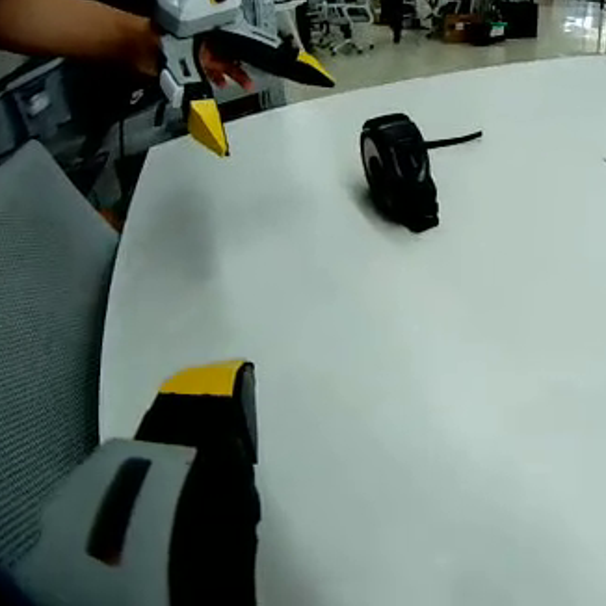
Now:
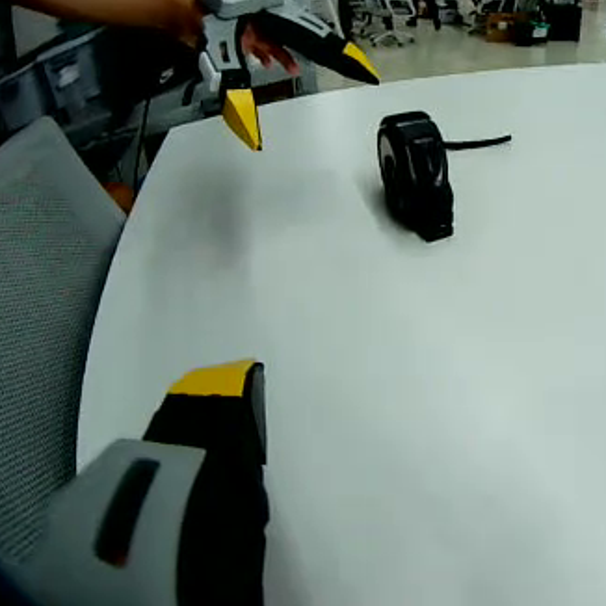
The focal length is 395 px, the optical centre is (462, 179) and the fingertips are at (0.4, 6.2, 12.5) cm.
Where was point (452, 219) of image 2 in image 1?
[437, 210]
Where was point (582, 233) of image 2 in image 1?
[558, 216]
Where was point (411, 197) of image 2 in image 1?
[398, 194]
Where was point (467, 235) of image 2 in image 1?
[450, 228]
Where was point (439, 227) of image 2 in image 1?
[426, 219]
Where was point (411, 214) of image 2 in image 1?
[399, 210]
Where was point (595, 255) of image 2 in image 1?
[573, 236]
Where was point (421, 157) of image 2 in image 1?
[404, 155]
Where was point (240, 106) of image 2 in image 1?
[206, 117]
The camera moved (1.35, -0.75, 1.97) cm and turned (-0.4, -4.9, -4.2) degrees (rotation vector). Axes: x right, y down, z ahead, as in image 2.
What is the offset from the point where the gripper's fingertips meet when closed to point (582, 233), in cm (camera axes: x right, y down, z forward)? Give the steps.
Same point in image 1: (558, 216)
Lens distortion: too large to triangulate
Depth by eye: about 33.4 cm
Right of the camera: about 10.6 cm
Down from the camera: about 4.7 cm
From the fingertips = (right, down, depth) - fingertips = (10.6, 4.7, 33.4) - (0.4, 6.2, 12.5) = (10.2, -1.5, 20.9) cm
Is that point where the fingertips would close? no
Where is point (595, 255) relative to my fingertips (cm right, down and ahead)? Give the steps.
Same point in image 1: (573, 236)
Lens distortion: too large to triangulate
Depth by eye: about 30.9 cm
Right of the camera: about 11.0 cm
Down from the camera: about 6.3 cm
From the fingertips = (right, down, depth) - fingertips = (11.0, 6.3, 30.9) - (0.4, 6.2, 12.5) = (10.6, 0.1, 18.4) cm
Is that point where the fingertips would close? no
